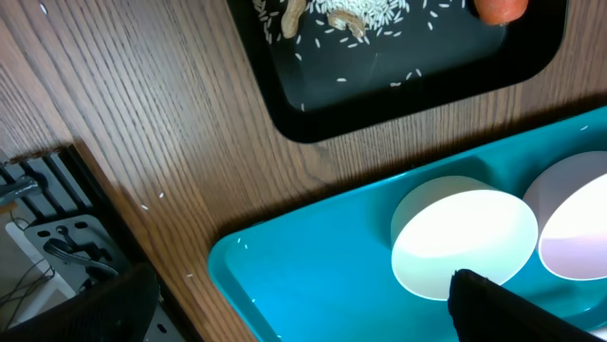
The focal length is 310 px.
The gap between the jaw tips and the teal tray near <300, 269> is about 9.5 inches.
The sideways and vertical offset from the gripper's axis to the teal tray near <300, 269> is 0.2 inches to the left and 6.5 inches down.
